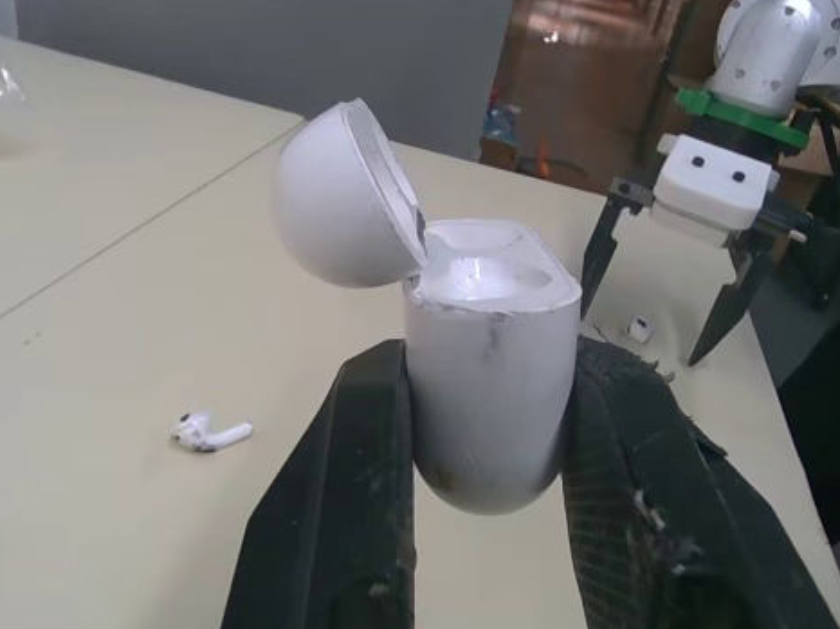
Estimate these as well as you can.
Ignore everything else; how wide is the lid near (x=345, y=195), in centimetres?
approx. 1.6 centimetres
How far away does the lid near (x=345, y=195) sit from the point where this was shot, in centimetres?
approx. 7.5 centimetres
